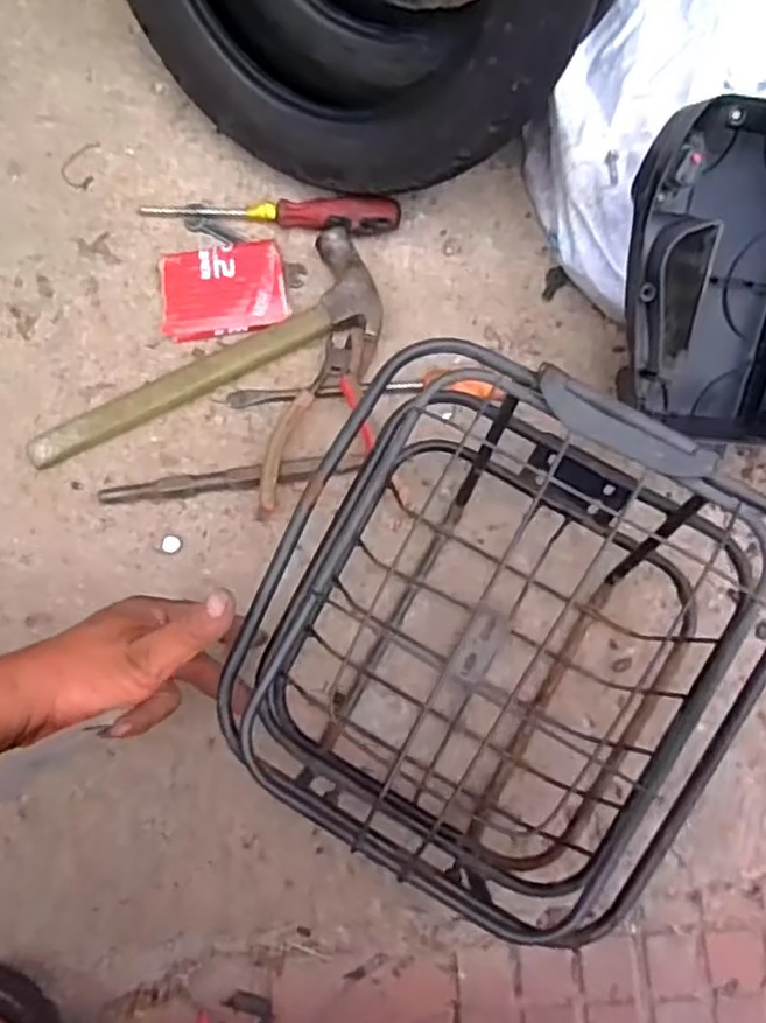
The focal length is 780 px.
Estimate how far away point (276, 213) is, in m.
0.666
